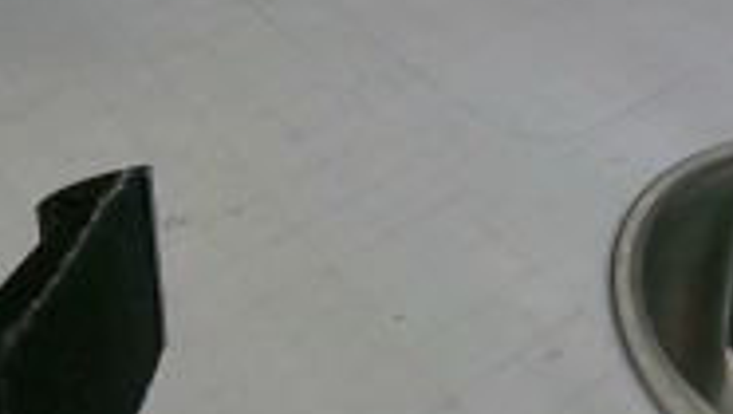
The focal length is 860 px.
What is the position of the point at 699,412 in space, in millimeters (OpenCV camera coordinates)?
(84, 51, 217)

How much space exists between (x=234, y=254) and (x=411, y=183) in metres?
0.063

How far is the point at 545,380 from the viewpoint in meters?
0.230

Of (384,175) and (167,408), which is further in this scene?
(384,175)

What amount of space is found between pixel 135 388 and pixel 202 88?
248 millimetres

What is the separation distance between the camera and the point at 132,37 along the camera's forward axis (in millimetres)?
361

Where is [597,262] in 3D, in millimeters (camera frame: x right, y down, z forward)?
(69, 16, 258)

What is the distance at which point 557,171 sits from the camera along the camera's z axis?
28.6cm

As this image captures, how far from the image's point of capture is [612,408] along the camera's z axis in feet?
0.731

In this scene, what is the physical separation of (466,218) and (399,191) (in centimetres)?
2.5

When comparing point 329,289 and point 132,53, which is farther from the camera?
point 132,53

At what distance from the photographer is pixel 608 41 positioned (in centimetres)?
33.6

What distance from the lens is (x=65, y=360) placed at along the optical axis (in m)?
0.079

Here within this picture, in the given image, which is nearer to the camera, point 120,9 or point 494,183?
point 494,183

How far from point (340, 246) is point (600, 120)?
10.6 centimetres

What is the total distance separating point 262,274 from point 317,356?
1.43 inches

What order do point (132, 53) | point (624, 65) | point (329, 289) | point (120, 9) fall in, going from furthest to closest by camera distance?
point (120, 9), point (132, 53), point (624, 65), point (329, 289)

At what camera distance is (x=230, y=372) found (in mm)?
238

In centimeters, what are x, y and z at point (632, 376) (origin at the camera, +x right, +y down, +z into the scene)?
(7.1, 4.5, 23.0)

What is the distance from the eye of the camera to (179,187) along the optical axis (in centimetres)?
29.3

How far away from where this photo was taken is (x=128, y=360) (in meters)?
0.094

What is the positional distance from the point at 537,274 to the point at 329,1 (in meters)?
0.171

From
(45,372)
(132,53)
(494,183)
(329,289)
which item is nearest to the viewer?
(45,372)
